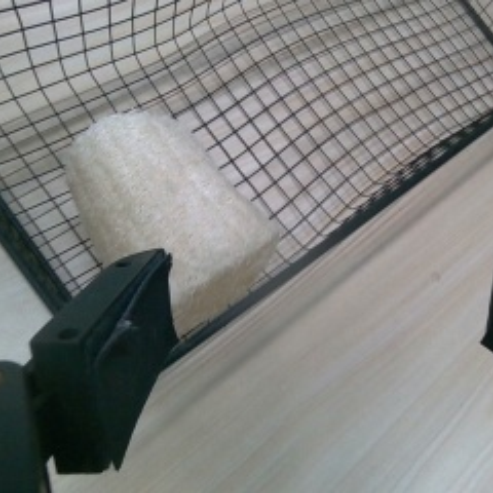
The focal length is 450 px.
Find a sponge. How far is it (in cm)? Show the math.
Location: (155, 198)
Opposite edges: (86, 132), (238, 299)
Size in pixels = √((238 - 86)² + (299 - 132)²) = 226 px
True size ≈ 8.6 cm
Distance from the camera = focal length × true size / size in pixels = 450 × 8.6 / 226 = 17.1 cm
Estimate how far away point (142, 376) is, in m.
0.082
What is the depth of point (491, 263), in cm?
28.8
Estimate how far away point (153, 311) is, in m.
0.088
